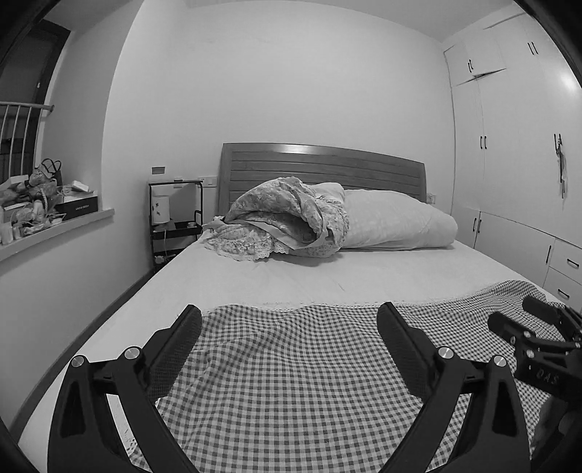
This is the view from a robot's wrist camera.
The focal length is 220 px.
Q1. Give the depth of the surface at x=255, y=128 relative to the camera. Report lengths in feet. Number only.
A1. 5.1

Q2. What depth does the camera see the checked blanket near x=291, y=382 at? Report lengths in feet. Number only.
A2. 1.0

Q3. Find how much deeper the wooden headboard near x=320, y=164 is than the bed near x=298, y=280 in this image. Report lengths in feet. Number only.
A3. 2.9

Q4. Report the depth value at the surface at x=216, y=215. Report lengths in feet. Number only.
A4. 5.4

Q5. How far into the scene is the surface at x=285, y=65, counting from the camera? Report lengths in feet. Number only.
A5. 4.6

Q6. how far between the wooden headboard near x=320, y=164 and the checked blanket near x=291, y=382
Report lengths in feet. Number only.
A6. 5.1

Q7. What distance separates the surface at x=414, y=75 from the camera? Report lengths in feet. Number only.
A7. 4.7

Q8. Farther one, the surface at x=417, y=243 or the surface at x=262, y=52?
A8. surface at x=262, y=52

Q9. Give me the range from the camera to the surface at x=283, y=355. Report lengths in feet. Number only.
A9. 1.2

